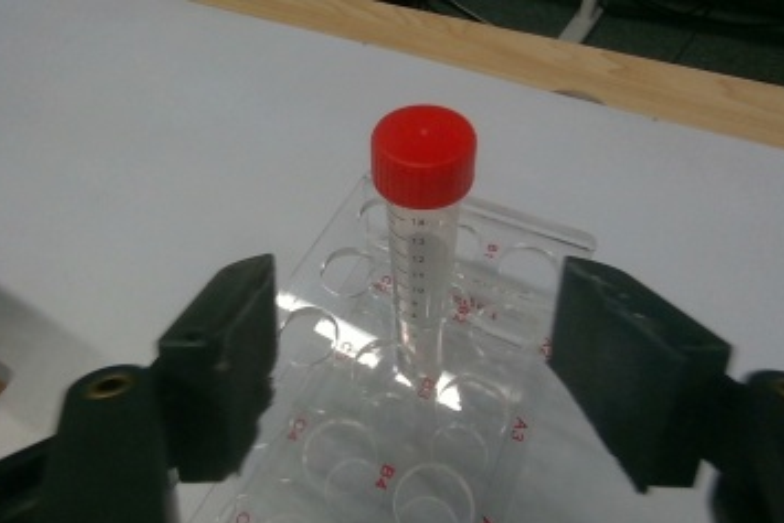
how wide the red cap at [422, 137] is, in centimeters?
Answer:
1.9 centimeters.
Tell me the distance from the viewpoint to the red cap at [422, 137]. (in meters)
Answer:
0.092 meters.
